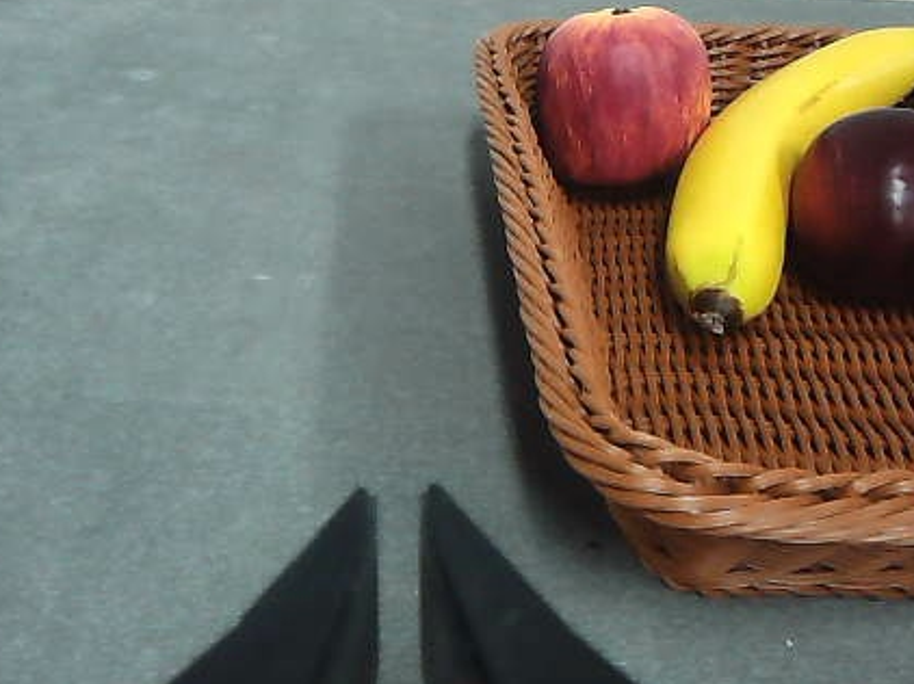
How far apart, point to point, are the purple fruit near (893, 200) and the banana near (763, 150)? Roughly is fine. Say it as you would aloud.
five centimetres
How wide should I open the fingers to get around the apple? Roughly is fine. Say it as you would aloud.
seven centimetres
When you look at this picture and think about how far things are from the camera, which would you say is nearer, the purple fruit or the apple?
the purple fruit
